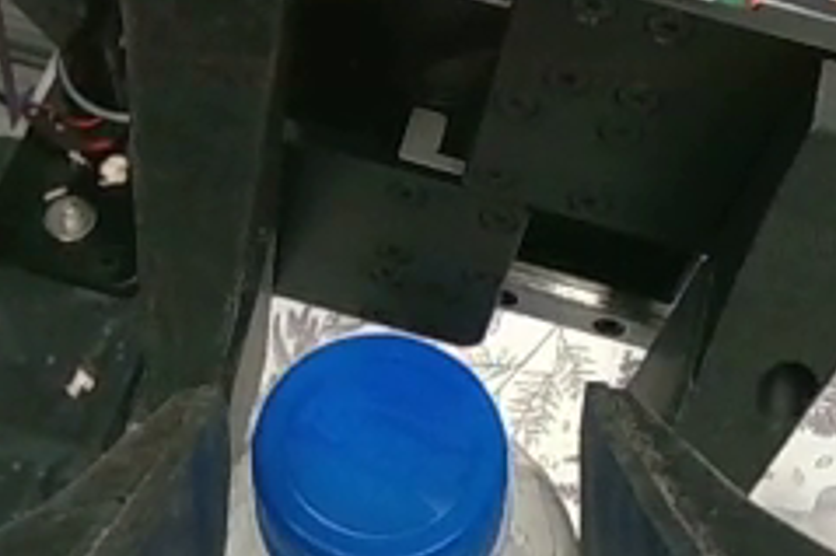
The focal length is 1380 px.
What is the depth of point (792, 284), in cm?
18.0
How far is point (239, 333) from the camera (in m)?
0.20
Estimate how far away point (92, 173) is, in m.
0.56
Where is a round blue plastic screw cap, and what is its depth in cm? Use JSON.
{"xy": [383, 445], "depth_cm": 15.6}
